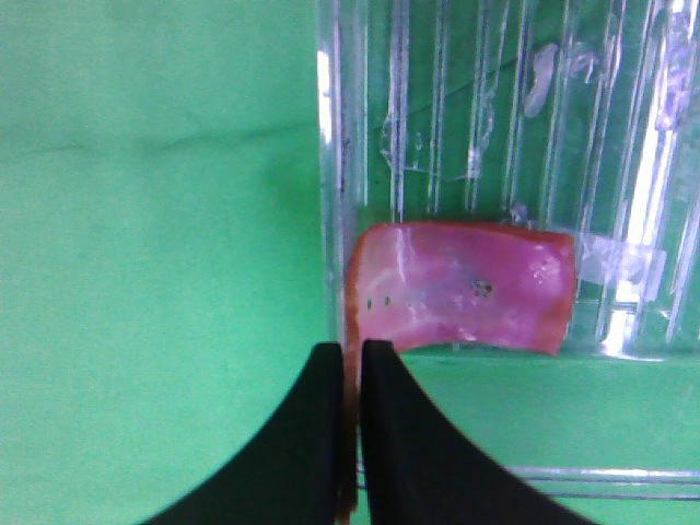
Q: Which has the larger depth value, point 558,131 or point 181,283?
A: point 181,283
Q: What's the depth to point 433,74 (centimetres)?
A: 14.9
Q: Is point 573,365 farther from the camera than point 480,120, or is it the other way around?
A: point 573,365
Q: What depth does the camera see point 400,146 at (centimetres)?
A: 15.7
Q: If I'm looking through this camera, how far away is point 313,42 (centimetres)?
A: 14.8
